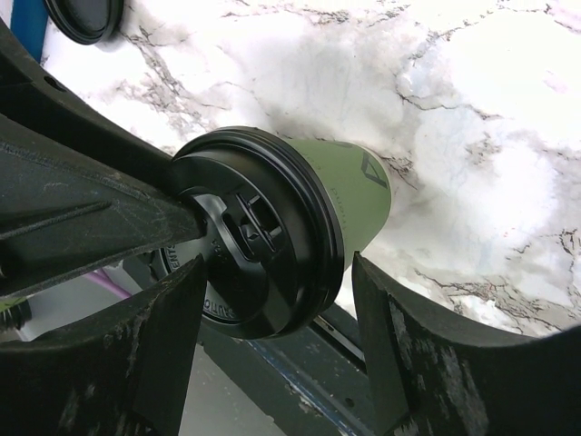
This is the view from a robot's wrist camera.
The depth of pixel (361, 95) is 21.4 cm.
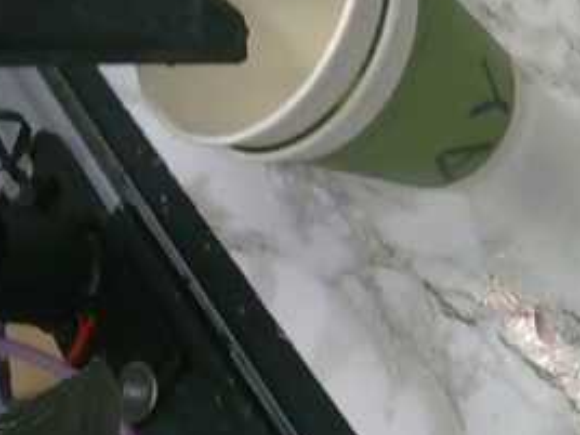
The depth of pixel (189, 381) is 42.3 cm.
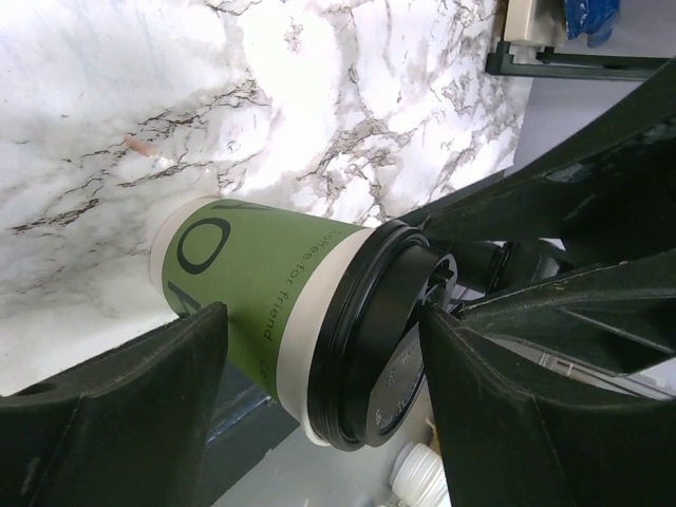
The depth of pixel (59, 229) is 15.8 cm.
